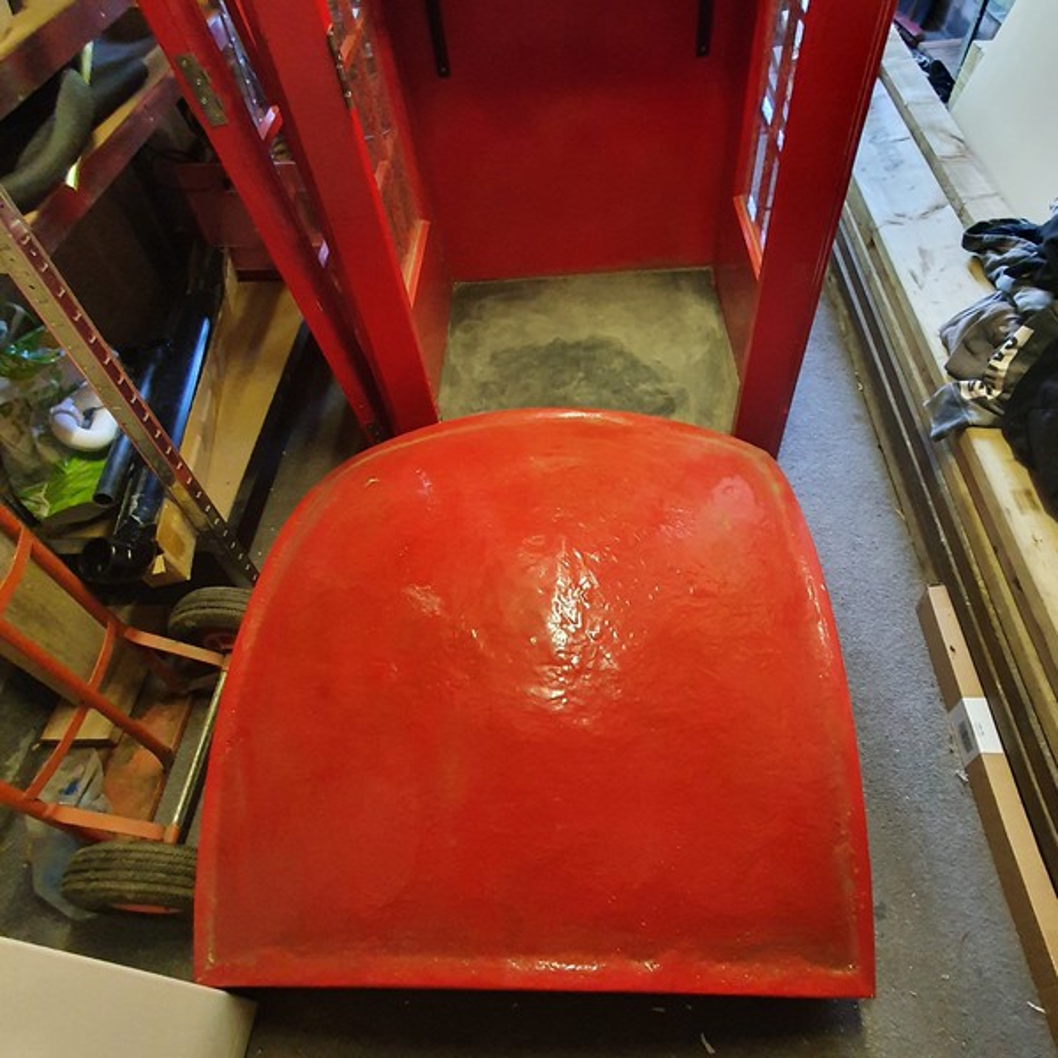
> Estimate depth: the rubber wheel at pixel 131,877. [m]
approx. 1.96 m
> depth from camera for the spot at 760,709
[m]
approx. 1.69 m
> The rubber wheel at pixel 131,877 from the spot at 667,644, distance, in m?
approx. 1.10 m
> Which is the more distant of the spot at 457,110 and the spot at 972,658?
the spot at 457,110
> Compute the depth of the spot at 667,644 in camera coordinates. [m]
approx. 1.72 m
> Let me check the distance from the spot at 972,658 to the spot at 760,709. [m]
approx. 0.85 m
